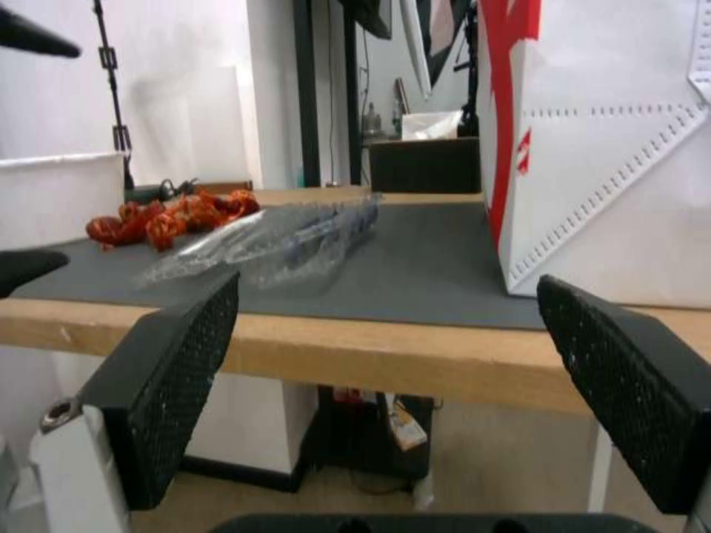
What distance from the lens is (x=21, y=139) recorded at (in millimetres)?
1070

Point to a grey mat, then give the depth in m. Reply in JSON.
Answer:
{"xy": [421, 274], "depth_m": 0.310}

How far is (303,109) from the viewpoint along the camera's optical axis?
101.8 centimetres

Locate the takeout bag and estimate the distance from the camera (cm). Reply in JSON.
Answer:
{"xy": [600, 147], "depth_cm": 22.0}

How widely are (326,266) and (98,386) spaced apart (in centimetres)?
25.9

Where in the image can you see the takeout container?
(297, 236)

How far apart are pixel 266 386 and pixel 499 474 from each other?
78.7 centimetres

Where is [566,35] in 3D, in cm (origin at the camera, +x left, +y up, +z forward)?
(-12.6, 10.4, 21.4)

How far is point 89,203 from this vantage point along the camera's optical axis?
509mm

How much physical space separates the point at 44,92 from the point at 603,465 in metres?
1.611

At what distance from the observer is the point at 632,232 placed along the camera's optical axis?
22.4 centimetres

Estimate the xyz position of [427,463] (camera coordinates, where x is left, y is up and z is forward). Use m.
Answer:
(-0.221, -0.465, 1.127)

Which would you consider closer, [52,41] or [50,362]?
[52,41]

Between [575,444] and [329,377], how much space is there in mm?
1395

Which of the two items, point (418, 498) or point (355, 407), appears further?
point (355, 407)

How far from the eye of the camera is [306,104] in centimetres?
101.1

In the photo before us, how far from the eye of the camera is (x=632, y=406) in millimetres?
79

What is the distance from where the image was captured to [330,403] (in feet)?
4.303

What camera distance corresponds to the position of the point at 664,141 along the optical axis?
209 mm

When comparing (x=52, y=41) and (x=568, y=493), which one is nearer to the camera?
(x=52, y=41)

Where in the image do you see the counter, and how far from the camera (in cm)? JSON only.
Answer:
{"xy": [415, 356], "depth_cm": 20.3}
